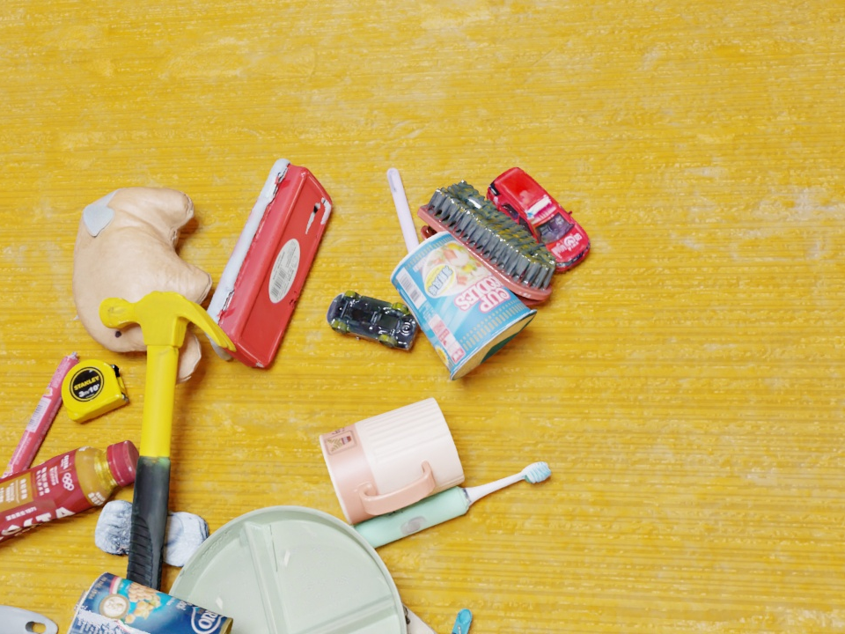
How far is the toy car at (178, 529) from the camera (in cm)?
73.1
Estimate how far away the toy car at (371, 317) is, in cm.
77.7
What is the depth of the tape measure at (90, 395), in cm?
79.4
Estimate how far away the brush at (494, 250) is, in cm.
77.3
